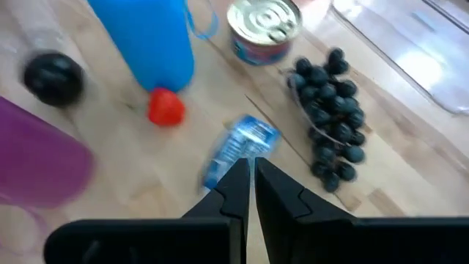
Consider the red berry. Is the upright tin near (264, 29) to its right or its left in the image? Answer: right
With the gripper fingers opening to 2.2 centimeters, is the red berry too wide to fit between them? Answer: yes
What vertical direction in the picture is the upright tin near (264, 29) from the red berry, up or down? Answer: up
